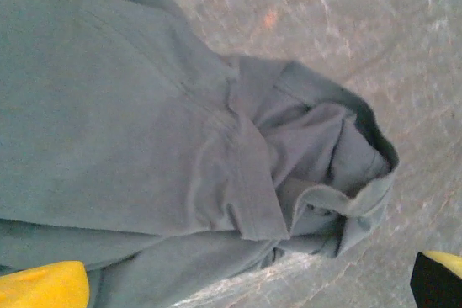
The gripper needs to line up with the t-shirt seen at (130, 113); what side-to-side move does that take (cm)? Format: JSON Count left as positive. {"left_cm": 8.5}
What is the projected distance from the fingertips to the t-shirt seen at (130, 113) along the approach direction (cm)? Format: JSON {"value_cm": 15.5}
